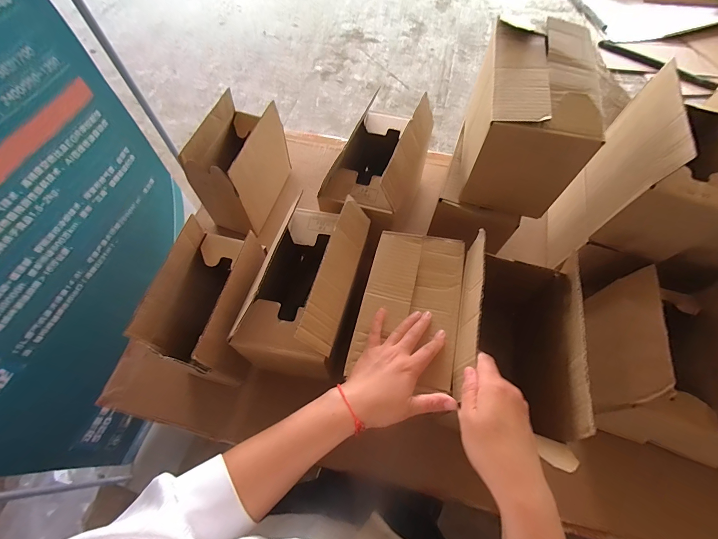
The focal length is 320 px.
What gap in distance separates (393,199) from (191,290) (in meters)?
0.348

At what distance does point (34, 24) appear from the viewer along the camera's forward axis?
55.4cm

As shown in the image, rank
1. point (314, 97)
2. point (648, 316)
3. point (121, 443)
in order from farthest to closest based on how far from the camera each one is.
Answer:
1. point (314, 97)
2. point (121, 443)
3. point (648, 316)

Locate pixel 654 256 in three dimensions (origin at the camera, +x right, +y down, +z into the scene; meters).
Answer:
(0.451, -0.020, 0.495)

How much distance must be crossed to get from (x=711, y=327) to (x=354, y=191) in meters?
0.538

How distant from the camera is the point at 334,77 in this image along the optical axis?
227.5 cm

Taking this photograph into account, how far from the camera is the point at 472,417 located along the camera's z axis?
29.7 cm

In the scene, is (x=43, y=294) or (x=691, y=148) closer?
(x=691, y=148)

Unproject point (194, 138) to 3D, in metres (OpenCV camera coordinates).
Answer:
(-0.283, -0.225, 0.558)

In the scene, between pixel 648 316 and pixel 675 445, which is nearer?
pixel 648 316

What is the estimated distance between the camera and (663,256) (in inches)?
19.32

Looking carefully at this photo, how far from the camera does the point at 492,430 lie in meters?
0.281

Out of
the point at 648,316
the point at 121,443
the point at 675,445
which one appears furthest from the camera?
the point at 121,443

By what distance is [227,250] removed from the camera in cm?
52.4

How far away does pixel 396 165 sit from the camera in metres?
0.512

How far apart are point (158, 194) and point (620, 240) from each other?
1.071m

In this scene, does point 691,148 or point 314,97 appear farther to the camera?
point 314,97

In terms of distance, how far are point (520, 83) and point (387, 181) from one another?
0.692ft

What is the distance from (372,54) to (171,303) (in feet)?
8.484

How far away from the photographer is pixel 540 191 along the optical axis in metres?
0.472

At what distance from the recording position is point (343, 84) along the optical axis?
223.2 centimetres

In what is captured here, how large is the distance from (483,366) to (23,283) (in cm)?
86.8

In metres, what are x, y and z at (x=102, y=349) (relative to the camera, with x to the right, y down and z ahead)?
(-0.658, 0.206, 0.830)
